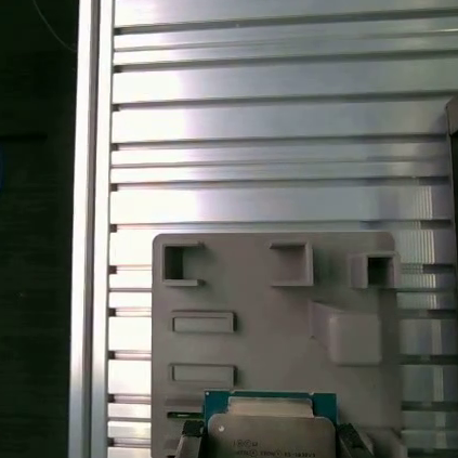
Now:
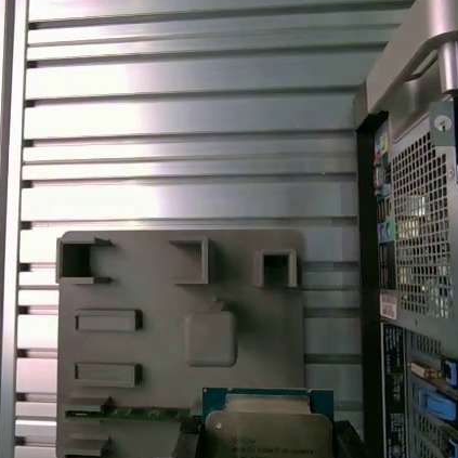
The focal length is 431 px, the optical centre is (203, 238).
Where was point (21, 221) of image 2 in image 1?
[110, 224]
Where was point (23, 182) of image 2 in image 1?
[111, 185]
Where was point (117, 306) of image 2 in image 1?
[212, 308]
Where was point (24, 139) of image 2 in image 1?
[111, 142]
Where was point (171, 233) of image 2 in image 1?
[267, 236]
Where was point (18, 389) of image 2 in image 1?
[110, 390]
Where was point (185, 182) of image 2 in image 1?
[275, 185]
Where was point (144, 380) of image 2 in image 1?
[240, 382]
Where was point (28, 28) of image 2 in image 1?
[114, 33]
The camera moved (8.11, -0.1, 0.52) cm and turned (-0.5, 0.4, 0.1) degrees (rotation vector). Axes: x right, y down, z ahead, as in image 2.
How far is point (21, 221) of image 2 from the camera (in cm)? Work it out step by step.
Match in image 1: (110, 224)
Lens distortion: small
Without the rotation = (110, 224) rotated by (0.5, -0.4, -0.1) degrees = (107, 220)
Parallax in x = 107 − 21 = 86 px
Pixels from centre = 107 − 203 = -96 px
Depth = (focal length × move right − pixels from centre × move ahead) ÷ parallax = (431 × 8.11 − (-96) × 0.52) ÷ 86 = (3495.41 − (-49.92)) ÷ 86 = 3545.33 ÷ 86 = 41.2 cm
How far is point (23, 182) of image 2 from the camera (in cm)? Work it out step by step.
Match in image 1: (111, 185)
Lens distortion: small
Without the rotation = (111, 185) rotated by (0.5, -0.4, -0.1) degrees = (108, 181)
Parallax in x = 108 − 23 = 85 px
Pixels from centre = 108 − 203 = -95 px
Depth = (focal length × move right − pixels from centre × move ahead) ÷ parallax = (431 × 8.11 − (-95) × 0.52) ÷ 85 = (3495.41 − (-49.4)) ÷ 85 = 3544.81 ÷ 85 = 41.7 cm
